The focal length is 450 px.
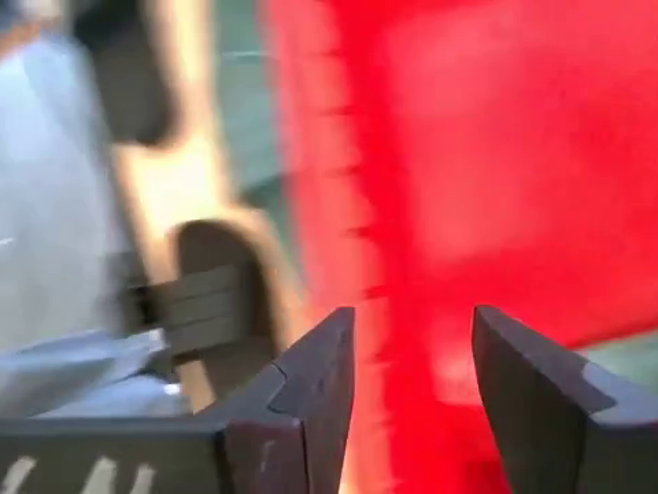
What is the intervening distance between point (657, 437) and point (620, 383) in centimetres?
2.2

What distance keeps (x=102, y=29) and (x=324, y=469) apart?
0.543 meters

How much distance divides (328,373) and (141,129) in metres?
0.466

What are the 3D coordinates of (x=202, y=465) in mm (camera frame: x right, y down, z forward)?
(-10, 18, 37)

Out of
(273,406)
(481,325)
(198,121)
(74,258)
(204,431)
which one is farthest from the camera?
(74,258)

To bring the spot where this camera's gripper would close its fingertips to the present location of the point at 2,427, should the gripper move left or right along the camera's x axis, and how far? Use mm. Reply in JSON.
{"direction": "left", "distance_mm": 48}

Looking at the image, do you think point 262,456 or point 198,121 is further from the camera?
point 198,121

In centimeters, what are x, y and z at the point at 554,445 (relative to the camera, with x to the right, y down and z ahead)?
(3.4, 3.0, 6.3)

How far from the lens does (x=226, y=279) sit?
409 mm

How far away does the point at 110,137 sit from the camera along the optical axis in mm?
489

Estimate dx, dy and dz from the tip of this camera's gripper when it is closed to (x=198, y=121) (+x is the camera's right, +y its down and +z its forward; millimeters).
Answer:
(-150, -143, 345)

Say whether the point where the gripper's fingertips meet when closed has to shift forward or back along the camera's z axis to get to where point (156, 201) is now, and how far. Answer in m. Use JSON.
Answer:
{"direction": "forward", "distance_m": 0.362}

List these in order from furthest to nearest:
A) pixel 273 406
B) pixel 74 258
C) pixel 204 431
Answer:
pixel 74 258 → pixel 273 406 → pixel 204 431

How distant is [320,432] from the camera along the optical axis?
0.220ft

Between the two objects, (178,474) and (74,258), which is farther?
(74,258)

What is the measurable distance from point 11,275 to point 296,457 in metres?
1.964

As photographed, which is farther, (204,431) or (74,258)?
(74,258)

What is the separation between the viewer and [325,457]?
0.072 meters

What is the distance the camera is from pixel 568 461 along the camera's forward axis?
0.060 m

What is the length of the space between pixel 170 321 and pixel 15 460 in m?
0.409

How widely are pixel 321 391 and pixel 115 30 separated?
0.529 metres

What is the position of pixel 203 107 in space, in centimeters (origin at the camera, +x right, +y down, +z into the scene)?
(-12.2, -13.7, 45.1)

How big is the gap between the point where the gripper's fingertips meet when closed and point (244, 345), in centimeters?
31.4

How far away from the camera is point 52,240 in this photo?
5.311 feet

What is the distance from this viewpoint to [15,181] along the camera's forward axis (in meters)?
1.679

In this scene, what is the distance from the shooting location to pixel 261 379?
0.230 feet

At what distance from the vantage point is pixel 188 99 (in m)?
0.459
